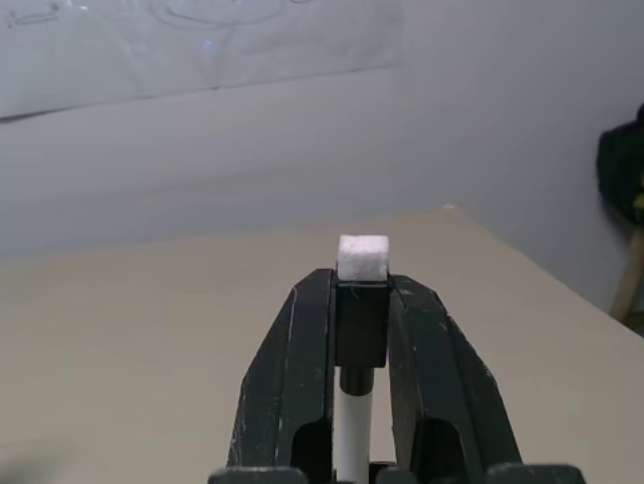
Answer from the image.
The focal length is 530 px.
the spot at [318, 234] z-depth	1037 millimeters
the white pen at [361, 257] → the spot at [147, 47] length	1419 millimeters
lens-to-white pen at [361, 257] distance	130 millimeters
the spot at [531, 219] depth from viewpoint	1670 millimeters
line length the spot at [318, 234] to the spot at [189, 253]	252 millimeters
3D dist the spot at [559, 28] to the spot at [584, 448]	1392 millimeters
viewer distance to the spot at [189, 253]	1007 millimeters
